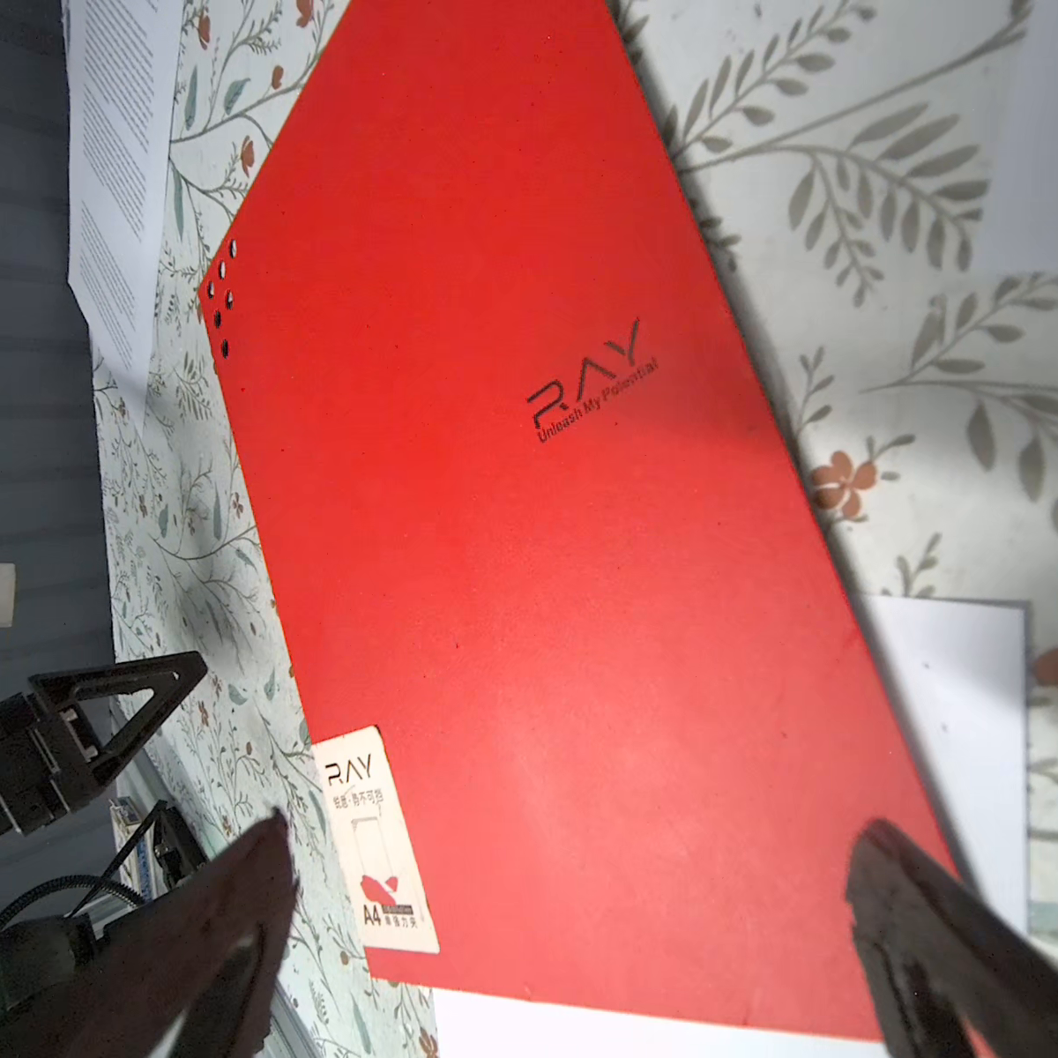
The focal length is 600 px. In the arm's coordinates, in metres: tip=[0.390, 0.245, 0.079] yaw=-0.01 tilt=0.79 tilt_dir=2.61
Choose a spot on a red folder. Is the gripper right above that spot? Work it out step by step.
Red folder: at (536, 551)
Where the gripper would land: (746, 716)
Offset right in the image ~ -0.067 m
Offset up in the image ~ 0.031 m
Image right, in the arm's axes = (cos(yaw), sin(yaw)) = (cos(-0.01), sin(-0.01)) = (1.000, -0.010)
Image up, in the arm's axes = (-sin(yaw), cos(yaw)) = (0.010, 1.000)
Move = offset right * image right + offset up * image up = -0.067 * (1.000, -0.010) + 0.031 * (0.010, 1.000) = (-0.067, 0.032) m
Target = tip + move = (0.390, 0.245) + (-0.067, 0.032) = (0.323, 0.277) m
Distance to move = sqrt((-0.067)**2 + 0.032**2) = 0.074 m
Lined up (within 0.02 m)? 0.074 >= 0.02, so no
